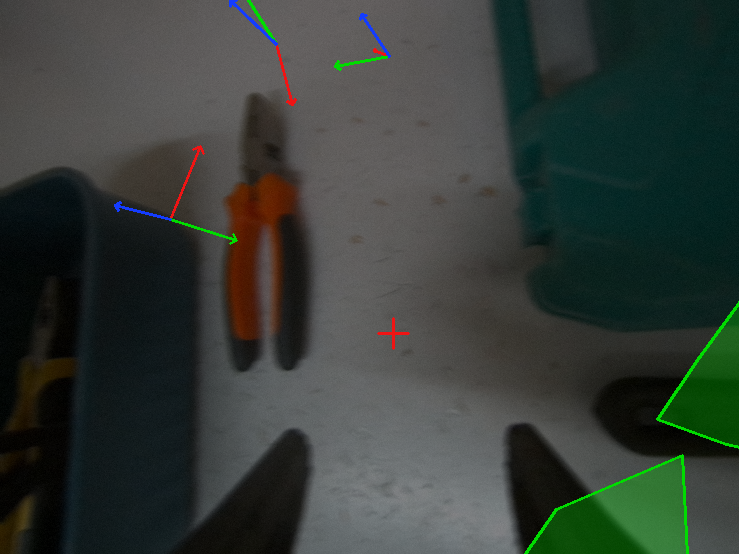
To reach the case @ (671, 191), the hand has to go right.
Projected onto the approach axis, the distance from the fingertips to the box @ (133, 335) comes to 3 inches.
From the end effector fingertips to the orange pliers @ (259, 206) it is 6 inches.
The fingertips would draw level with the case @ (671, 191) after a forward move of 1 inch.
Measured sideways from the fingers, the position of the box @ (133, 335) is 6 inches to the left.
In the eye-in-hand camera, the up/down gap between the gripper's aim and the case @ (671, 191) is 3 inches up.
